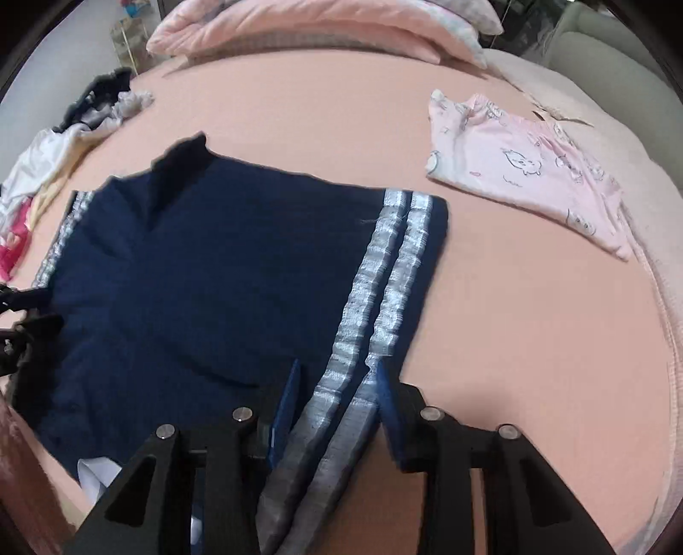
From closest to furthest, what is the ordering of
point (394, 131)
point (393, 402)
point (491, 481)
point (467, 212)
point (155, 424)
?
point (491, 481) < point (393, 402) < point (155, 424) < point (467, 212) < point (394, 131)

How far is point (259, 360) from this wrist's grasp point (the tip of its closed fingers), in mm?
44

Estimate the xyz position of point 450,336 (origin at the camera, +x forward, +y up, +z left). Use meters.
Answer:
(0.144, -0.023, -0.063)

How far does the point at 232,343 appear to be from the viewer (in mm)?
136

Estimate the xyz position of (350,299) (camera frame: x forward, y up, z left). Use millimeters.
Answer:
(144, -1, -5)

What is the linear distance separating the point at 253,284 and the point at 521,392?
0.574ft

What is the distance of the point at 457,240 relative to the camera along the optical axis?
0.17 meters

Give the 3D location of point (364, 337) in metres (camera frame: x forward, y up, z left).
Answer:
(0.136, -0.021, -0.012)

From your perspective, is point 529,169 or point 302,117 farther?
point 302,117

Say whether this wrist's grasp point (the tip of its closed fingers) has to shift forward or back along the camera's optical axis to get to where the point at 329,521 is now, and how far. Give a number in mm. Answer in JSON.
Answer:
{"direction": "back", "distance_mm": 29}

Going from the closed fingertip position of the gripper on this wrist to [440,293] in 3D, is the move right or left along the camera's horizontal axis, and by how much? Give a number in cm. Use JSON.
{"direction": "right", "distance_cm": 6.0}

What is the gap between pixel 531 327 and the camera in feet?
0.47

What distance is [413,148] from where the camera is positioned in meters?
0.22

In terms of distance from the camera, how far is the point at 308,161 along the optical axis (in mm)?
206

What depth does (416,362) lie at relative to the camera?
13.7cm

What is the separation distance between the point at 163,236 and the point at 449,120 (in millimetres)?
286

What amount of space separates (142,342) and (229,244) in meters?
0.09

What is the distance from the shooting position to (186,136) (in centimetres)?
24.0

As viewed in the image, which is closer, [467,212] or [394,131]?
[467,212]

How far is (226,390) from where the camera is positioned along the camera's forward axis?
0.13 meters

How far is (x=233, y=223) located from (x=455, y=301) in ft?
0.50

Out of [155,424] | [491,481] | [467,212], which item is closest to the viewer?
[491,481]

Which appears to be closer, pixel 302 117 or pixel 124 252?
pixel 124 252

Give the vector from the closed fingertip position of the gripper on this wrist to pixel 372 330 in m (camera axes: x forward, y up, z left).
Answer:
(0.009, 0.019, -0.015)

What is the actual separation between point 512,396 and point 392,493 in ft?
0.29

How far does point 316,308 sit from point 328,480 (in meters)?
0.09

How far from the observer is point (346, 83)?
0.29m
